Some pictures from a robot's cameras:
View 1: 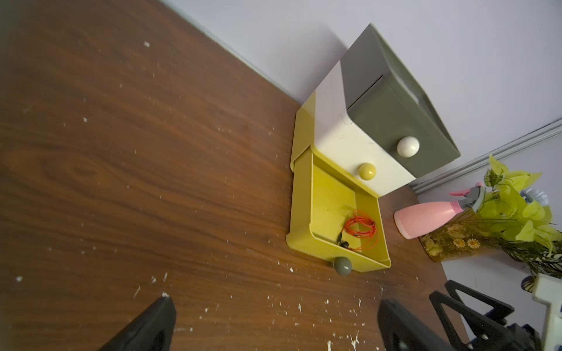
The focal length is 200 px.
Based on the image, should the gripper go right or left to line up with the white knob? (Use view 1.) right
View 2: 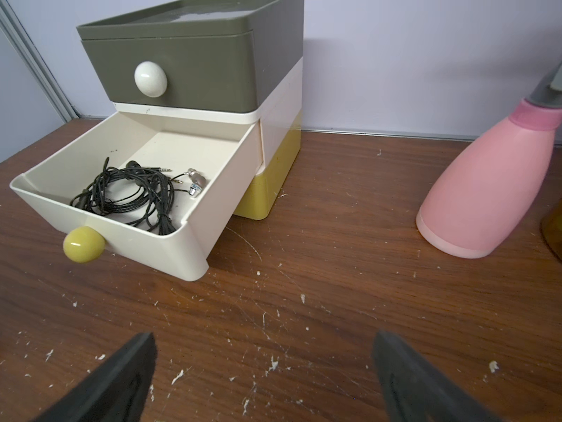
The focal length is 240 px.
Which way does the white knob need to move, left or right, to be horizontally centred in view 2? right
